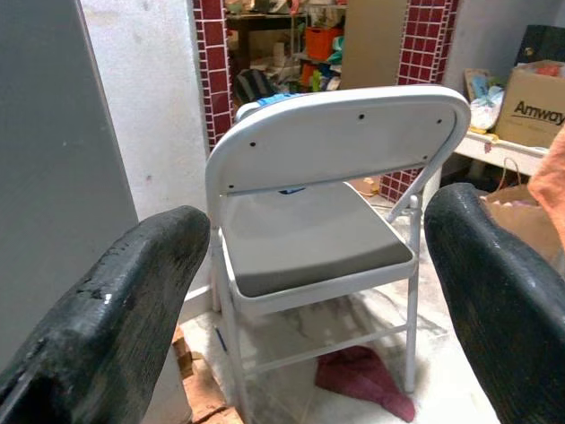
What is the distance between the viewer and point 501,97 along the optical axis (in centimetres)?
137.1

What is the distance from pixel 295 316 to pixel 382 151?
0.674 metres

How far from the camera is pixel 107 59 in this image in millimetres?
709

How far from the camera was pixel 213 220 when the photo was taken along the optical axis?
2.039 feet

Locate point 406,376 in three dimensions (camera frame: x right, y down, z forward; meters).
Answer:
(0.305, 0.405, 0.892)

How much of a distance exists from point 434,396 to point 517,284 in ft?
3.314

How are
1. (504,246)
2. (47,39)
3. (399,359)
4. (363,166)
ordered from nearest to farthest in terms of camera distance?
(504,246), (47,39), (363,166), (399,359)

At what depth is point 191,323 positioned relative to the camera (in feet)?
3.609

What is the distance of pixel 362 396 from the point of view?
2.932 feet

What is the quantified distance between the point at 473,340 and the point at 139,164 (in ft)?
2.768

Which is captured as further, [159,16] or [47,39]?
[159,16]

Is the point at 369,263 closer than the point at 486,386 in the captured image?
No

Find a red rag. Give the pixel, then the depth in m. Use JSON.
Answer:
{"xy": [364, 377], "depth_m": 0.930}

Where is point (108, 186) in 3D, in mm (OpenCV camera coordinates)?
(-186, -28, 386)

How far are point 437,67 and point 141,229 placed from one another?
1500 millimetres

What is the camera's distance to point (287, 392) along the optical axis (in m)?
0.910

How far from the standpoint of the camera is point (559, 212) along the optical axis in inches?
31.52

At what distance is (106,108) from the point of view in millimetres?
360
